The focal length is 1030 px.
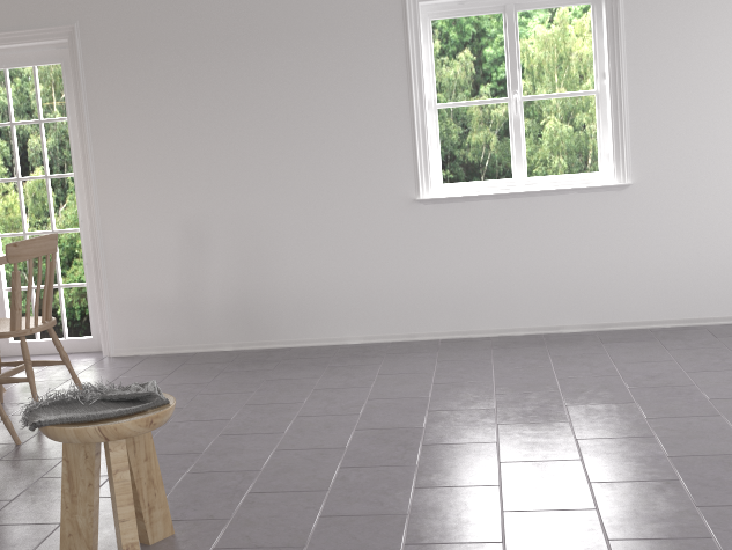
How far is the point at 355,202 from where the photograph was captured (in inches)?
243

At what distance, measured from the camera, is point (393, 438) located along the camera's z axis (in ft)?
14.0

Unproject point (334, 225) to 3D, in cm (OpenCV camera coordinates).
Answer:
(-19, -30, 622)

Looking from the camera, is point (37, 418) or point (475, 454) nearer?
point (37, 418)

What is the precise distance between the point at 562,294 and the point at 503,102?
120 centimetres

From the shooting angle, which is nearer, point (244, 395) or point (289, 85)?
point (244, 395)

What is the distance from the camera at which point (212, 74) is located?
243 inches

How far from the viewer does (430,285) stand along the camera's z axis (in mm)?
6203

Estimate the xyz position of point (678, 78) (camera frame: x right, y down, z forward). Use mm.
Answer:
(1769, -1116, 5885)

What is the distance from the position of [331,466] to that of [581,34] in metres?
3.35

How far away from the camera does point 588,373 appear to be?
16.8 feet

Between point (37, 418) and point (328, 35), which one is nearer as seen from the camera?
point (37, 418)

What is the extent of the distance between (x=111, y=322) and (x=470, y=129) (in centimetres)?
255

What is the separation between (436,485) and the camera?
3.67 m

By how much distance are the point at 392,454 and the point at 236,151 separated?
9.04 ft

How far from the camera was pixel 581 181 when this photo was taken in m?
6.20

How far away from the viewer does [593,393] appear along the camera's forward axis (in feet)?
15.6

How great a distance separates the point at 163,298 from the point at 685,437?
349cm

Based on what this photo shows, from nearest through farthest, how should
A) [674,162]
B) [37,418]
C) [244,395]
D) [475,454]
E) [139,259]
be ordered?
[37,418] < [475,454] < [244,395] < [674,162] < [139,259]

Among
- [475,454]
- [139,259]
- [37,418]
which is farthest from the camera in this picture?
[139,259]

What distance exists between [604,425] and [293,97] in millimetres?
2896

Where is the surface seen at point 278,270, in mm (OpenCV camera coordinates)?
(-542, -29, 6293)

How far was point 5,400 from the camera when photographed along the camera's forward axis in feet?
18.0
